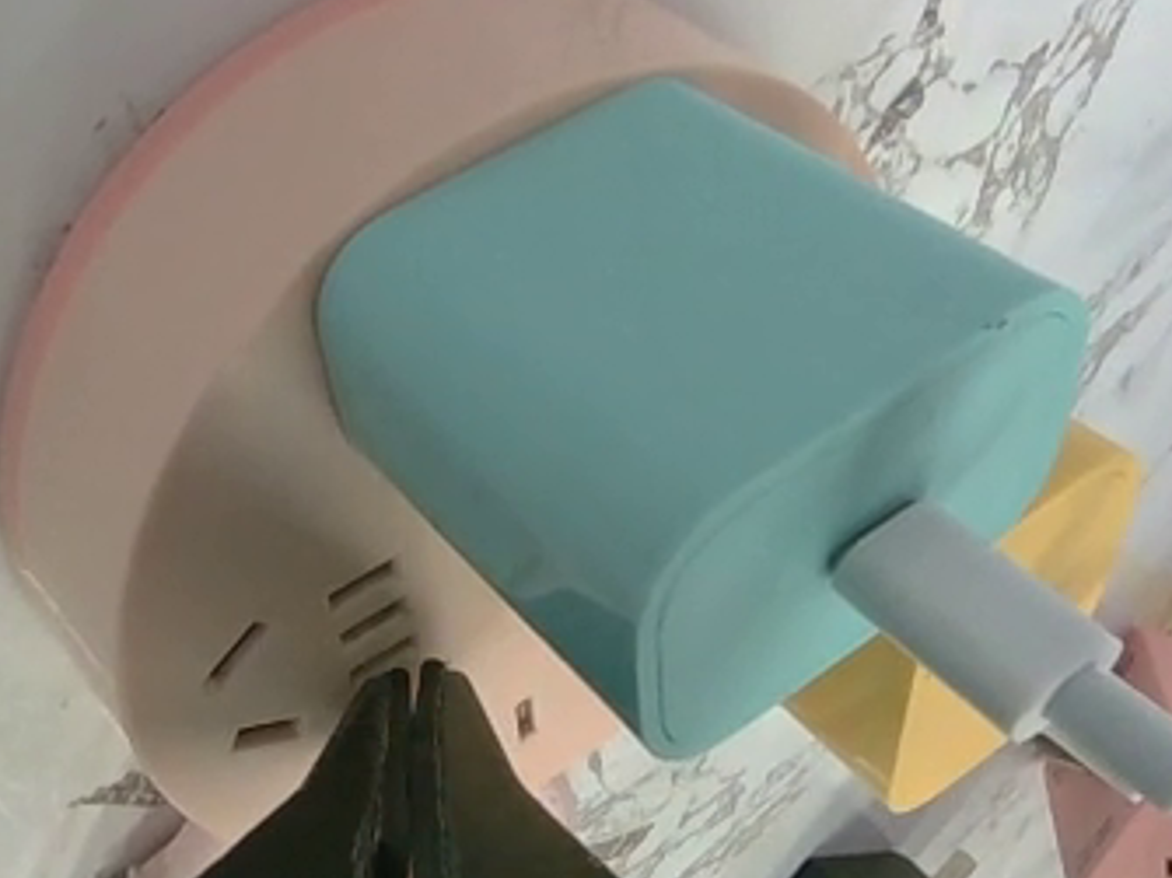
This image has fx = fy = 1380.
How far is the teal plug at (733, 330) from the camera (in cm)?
10.4
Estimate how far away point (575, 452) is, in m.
0.091
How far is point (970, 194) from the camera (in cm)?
21.2
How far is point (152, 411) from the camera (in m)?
0.114
